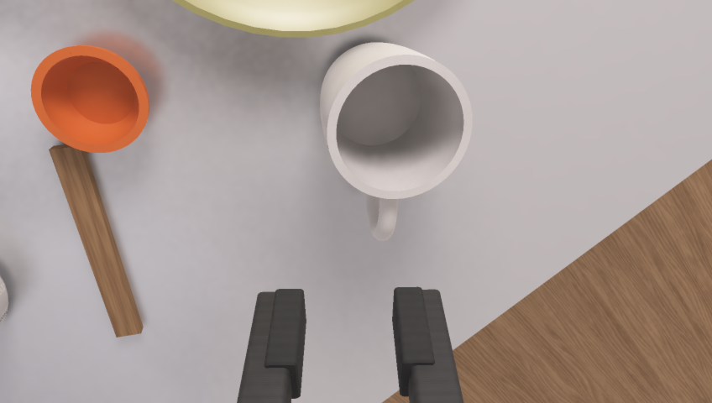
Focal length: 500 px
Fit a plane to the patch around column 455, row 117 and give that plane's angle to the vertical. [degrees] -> 0
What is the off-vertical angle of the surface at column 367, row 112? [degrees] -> 90
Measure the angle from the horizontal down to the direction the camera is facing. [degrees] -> 63
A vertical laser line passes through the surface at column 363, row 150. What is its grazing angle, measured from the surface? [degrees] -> 6
